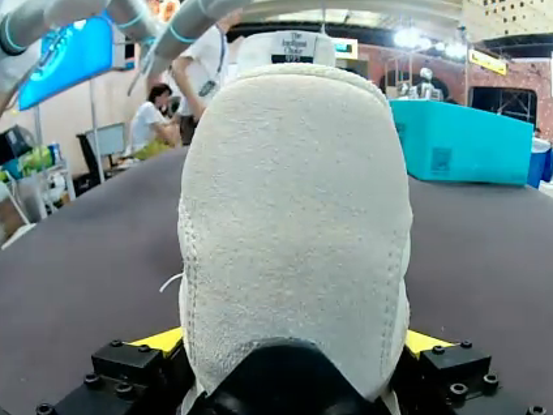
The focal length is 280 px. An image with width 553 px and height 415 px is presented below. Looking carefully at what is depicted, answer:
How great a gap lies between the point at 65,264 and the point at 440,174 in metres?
0.548

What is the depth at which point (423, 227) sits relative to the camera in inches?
10.12

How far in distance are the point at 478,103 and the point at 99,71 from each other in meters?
6.764

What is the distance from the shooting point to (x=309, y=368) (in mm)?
58

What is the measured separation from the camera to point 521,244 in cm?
20.5

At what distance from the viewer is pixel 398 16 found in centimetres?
496.0

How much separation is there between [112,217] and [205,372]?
1.084 ft

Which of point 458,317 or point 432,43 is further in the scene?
point 432,43

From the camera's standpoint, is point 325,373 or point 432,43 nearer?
point 325,373

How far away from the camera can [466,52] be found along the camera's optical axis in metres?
4.441

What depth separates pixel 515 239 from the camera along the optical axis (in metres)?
0.218

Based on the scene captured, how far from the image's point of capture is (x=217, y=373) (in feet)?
0.212

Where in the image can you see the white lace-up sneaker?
(295, 235)

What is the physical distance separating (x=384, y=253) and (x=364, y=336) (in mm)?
23

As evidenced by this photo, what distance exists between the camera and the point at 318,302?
0.211 ft

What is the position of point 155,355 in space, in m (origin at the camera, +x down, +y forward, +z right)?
(0.044, 0.069, -0.037)

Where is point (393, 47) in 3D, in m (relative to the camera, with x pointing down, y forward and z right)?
(-3.900, 5.358, 2.698)

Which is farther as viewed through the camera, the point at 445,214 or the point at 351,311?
the point at 445,214
